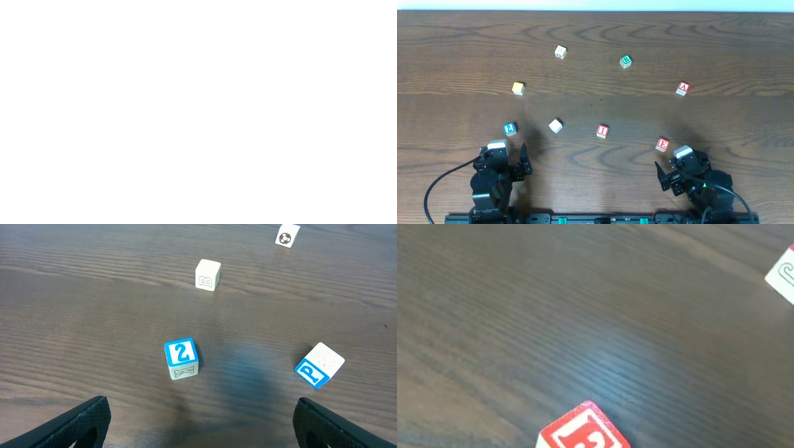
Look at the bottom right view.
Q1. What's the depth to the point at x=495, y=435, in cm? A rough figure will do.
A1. 19 centimetres

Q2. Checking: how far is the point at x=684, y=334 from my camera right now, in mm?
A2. 259 millimetres

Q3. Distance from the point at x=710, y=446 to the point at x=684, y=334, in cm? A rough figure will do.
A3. 7 centimetres

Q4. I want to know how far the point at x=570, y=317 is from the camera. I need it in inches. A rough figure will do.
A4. 10 inches

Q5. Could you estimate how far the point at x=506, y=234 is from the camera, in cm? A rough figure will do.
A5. 28 centimetres

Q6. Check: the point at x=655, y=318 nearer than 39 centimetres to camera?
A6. Yes

